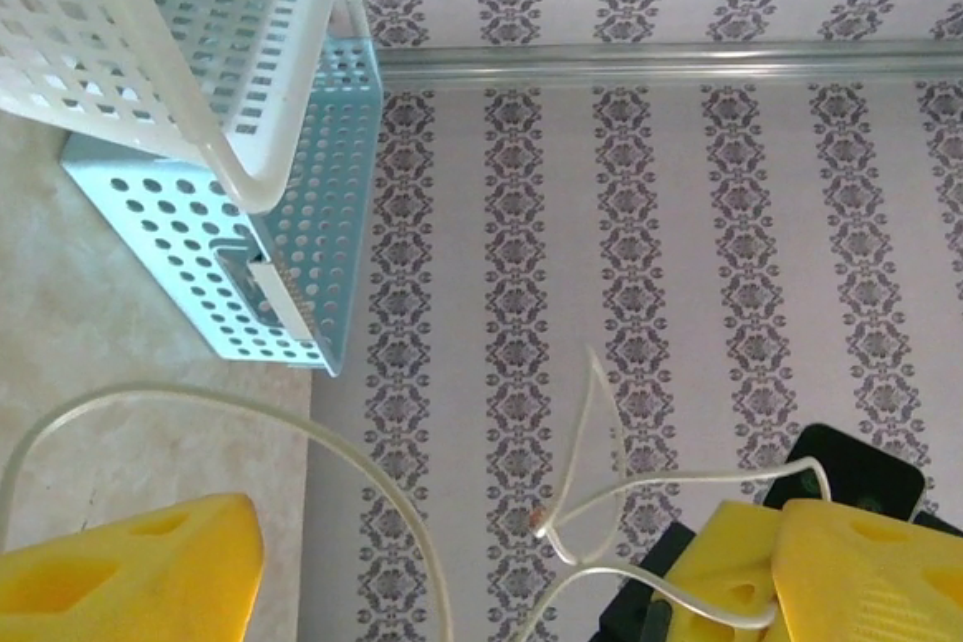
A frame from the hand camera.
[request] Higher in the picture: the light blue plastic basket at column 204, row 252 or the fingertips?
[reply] the light blue plastic basket at column 204, row 252
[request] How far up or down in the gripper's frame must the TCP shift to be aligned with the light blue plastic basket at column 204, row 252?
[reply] down 55 millimeters
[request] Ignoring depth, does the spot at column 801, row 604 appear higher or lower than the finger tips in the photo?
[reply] lower
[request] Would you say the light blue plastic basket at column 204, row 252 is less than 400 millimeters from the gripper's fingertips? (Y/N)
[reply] Y
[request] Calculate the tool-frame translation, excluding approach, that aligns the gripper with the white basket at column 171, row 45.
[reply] left 99 millimeters and up 54 millimeters
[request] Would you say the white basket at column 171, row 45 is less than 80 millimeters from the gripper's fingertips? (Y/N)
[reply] N
